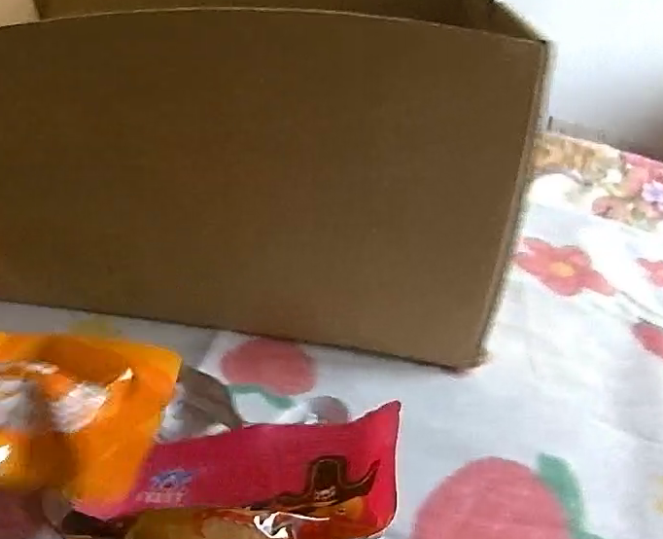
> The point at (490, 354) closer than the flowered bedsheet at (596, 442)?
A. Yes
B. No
B
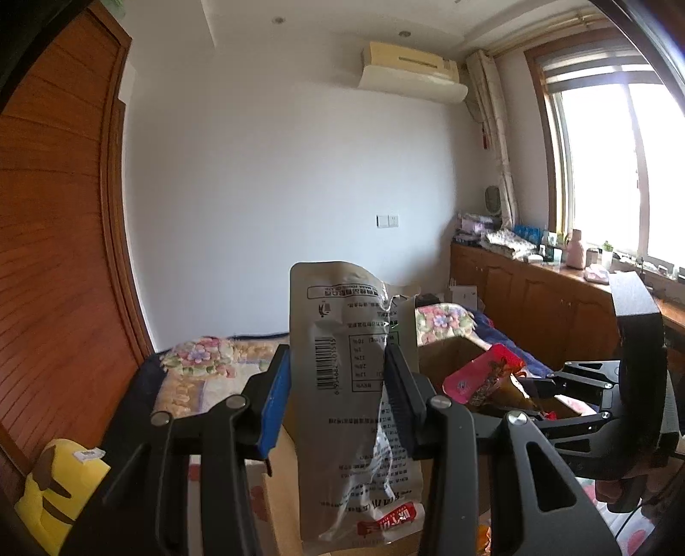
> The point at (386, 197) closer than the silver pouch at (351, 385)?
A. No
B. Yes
A
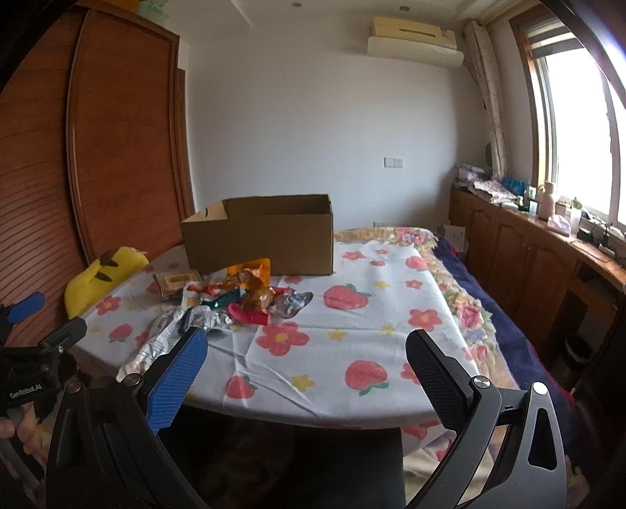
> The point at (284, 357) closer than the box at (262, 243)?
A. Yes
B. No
A
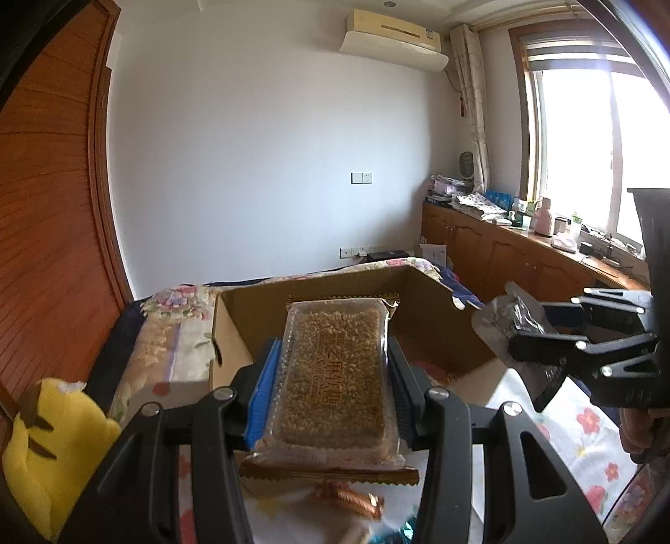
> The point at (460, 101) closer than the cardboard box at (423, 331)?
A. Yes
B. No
B
